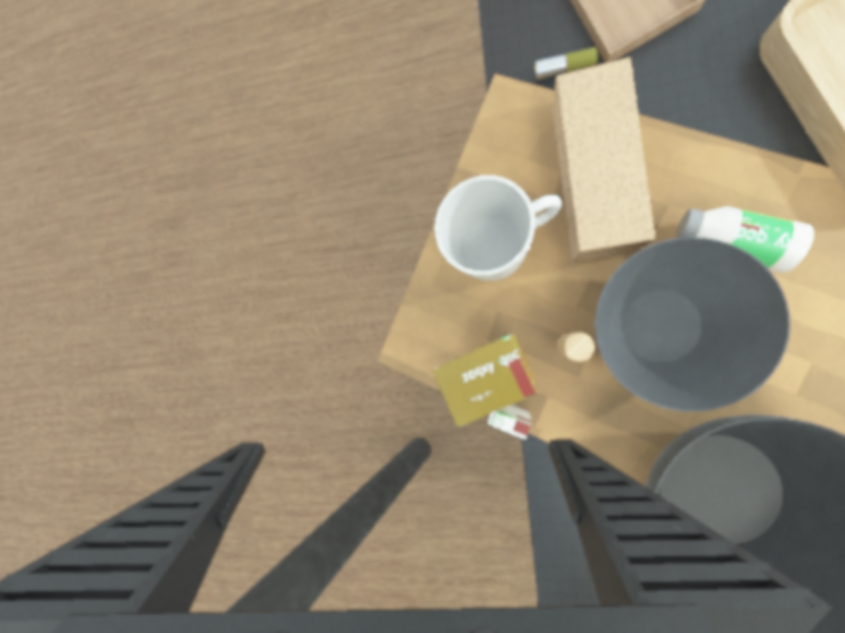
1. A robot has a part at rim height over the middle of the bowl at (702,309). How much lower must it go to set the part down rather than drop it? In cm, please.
6.9
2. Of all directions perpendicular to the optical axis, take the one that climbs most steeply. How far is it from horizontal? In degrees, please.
15
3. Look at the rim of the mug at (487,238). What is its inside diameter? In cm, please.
8.9
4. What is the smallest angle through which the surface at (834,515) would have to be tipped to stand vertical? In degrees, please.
26
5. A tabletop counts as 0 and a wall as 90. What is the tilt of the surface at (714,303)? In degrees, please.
52
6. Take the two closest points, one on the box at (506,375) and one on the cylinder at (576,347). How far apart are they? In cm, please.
3.7
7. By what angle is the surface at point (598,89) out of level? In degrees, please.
0
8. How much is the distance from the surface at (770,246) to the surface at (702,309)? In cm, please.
7.9
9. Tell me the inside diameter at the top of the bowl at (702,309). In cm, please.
15.6
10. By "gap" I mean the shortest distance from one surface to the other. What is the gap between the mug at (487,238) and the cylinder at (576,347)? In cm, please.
8.6
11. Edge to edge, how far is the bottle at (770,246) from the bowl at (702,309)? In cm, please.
1.8
